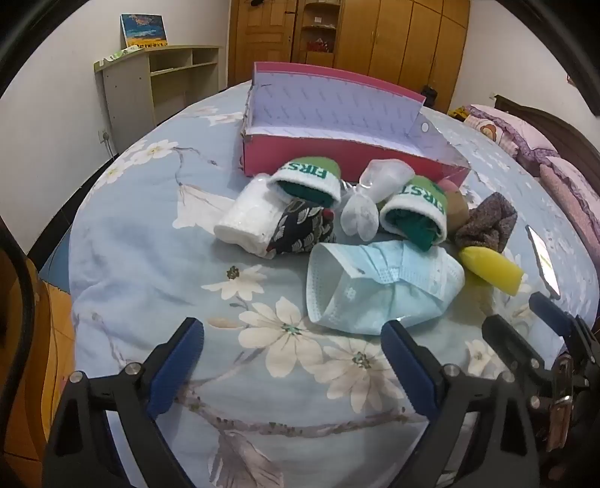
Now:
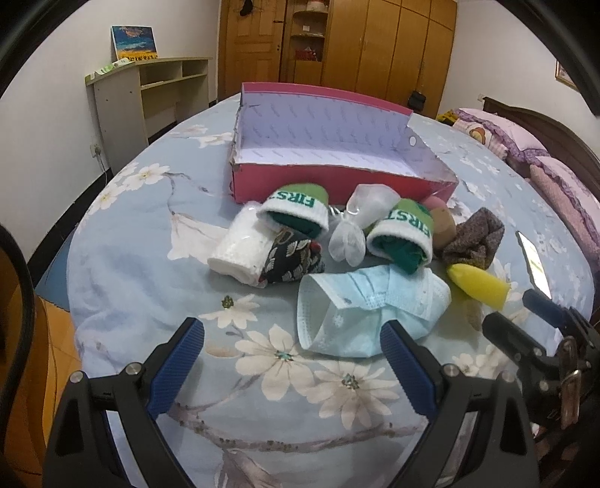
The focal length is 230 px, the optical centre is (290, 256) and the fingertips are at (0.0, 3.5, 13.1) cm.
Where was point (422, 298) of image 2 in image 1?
[436, 277]
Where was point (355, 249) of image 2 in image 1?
[368, 221]
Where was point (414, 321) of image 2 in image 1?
[428, 300]
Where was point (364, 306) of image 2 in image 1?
[377, 279]
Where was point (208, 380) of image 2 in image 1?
[208, 354]
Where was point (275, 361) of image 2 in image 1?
[282, 334]
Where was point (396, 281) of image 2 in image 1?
[410, 257]
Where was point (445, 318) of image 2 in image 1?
[458, 302]
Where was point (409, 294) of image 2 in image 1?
[423, 271]
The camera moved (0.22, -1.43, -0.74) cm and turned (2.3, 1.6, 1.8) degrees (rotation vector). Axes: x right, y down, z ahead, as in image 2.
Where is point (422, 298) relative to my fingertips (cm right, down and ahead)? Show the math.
In image 1: (436, 277)
Lens distortion: too large to triangulate
Depth ≈ 15.0 cm
Right of the camera ≈ 9.9 cm
Down from the camera ≈ 3.2 cm
From the fingertips = (right, down, depth) - fingertips = (9.9, 3.2, 15.0) - (0.0, 3.5, 13.1) = (9.9, -0.3, 1.9) cm
Between the fingers? no
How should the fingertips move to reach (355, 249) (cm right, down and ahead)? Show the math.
In image 1: (368, 221)
Lens distortion: small
With the camera's turn undone = (368, 221) rotated by (-2.3, -1.6, -1.8) degrees = (360, 228)
Shift in y = 228 - 249 = -21 px
Pixels from centre = 228 - 256 = -28 px
Depth = (focal length × move down - pixels from centre × move ahead) / shift = (230 × (-1.43) - (-28) × (-0.74)) / (-21) = (-328.9 - 20.72) / (-21) = -349.62 / (-21) = 16.6 cm
Right of the camera ≈ 4.9 cm
Down from the camera ≈ -0.5 cm
From the fingertips = (right, down, depth) - fingertips = (4.9, -0.5, 16.6) - (0.0, 3.5, 13.1) = (4.9, -4.0, 3.5) cm
Between the fingers? no
